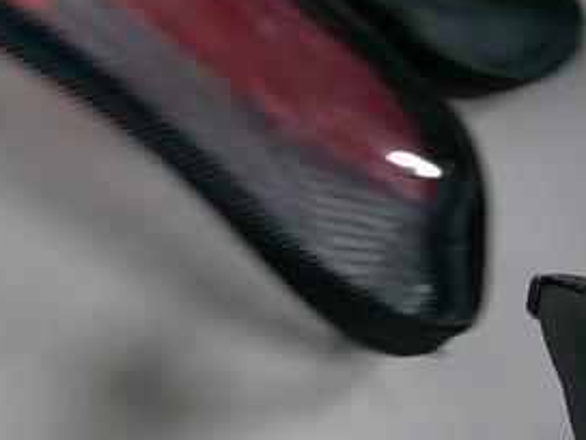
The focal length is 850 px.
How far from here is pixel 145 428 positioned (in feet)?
0.48

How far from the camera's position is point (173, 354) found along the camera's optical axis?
0.16 m

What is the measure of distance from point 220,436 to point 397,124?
9.6cm

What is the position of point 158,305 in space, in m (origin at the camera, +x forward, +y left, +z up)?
(0.163, 0.026, -0.017)

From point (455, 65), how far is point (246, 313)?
109mm

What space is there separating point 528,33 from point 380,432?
15.7cm

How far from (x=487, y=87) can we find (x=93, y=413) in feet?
0.52

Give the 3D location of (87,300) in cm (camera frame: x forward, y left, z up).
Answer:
(15.7, 3.9, -1.5)

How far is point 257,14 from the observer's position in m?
0.22

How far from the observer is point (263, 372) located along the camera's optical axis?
165 millimetres

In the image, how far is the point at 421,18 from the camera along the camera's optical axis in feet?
0.83

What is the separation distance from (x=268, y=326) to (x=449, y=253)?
43mm

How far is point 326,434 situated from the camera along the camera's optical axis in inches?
6.43

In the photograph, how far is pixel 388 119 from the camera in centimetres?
21.5

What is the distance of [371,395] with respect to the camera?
0.17m

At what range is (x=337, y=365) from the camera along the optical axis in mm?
174

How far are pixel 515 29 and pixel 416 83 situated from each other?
0.197ft

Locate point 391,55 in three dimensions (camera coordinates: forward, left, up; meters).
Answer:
(0.237, -0.026, 0.045)
